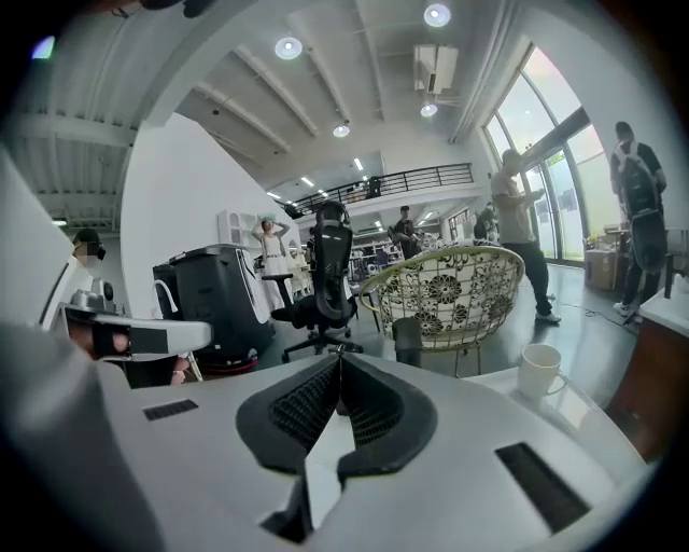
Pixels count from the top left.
<question>Please report the distance between the lens and point <439, 274>. Report lengths in mm.</question>
<answer>310</answer>
<question>Taking point <475, 276> as the reference, how far behind it is point <219, 341> in depth (mm)?</question>
<answer>751</answer>
<question>Roughly how far is point <220, 300> from point <439, 274> in the actual scene (mm)?</question>
<answer>1366</answer>
<question>Who's farther from the camera here, point <220, 300> or point <237, 278>?</question>
<answer>point <237, 278></answer>
<question>Point <233, 261> is how far from the camera (mm)?</question>
<answer>1212</answer>
<question>Given 700 mm, is point <241, 278> nearer the camera than that? Reply YES or NO.</question>
<answer>NO</answer>
<question>From point <219, 341>, how far is point <241, 278> (mm)?</question>
<answer>550</answer>
